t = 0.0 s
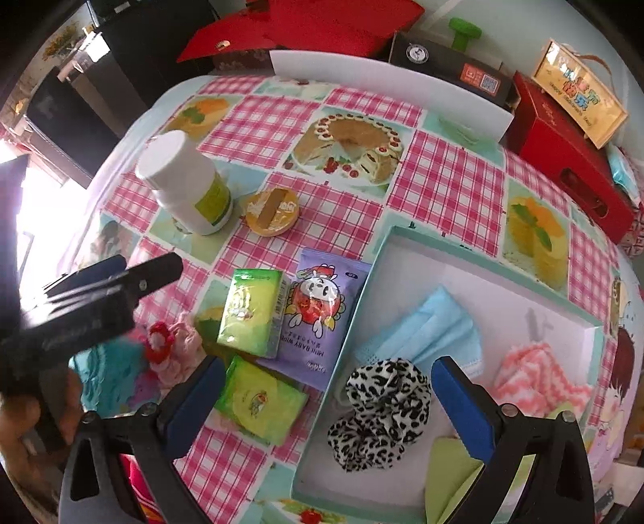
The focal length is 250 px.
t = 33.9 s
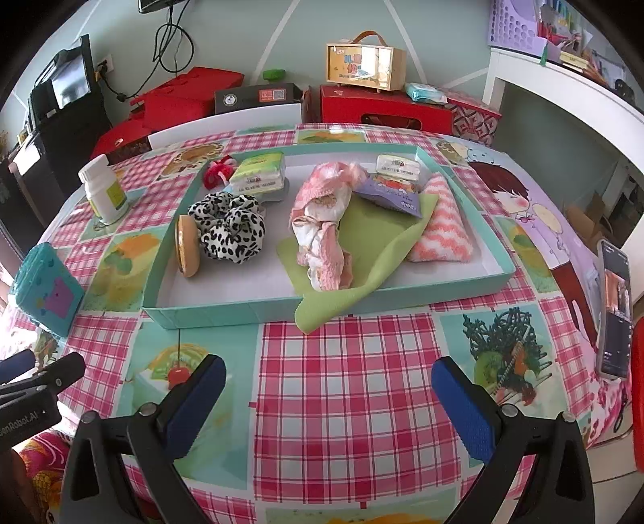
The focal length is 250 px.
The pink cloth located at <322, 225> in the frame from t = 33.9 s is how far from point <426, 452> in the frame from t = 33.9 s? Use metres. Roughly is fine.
0.16m
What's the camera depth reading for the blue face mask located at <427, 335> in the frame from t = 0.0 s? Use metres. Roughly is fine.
0.16m
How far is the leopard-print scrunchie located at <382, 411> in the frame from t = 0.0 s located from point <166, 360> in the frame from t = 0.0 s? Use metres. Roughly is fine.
0.16m
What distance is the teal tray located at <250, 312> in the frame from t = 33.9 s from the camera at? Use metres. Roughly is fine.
0.15m
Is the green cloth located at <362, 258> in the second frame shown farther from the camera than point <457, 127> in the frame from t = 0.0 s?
Nope
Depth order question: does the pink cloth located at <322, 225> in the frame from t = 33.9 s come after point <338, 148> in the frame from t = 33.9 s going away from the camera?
Nope
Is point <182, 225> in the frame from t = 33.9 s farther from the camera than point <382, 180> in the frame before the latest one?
Nope
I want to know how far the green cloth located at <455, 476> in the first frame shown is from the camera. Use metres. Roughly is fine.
0.14m
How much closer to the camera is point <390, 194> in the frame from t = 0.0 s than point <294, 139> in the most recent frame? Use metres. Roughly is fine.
0.14m
